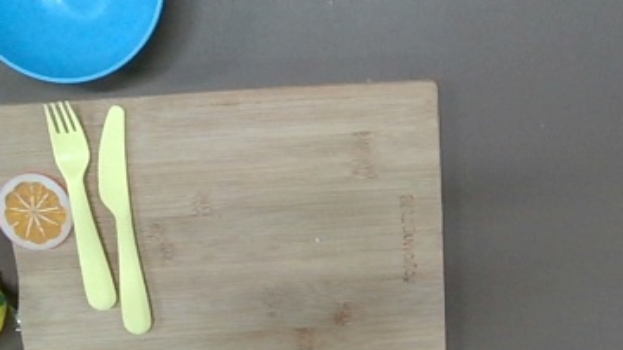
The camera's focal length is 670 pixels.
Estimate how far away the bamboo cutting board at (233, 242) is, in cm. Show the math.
Real size ≈ 32.5 cm
Endpoints: (14, 256), (442, 230)
Size in the image = sqrt((442 - 14)^2 + (256 - 230)^2) = 429 px
Distance from the camera = focal length * real size / size in the image = 670 * 32.5 / 429 = 50.8 cm
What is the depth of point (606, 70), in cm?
50.3
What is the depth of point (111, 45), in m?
0.463
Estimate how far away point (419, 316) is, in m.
0.525
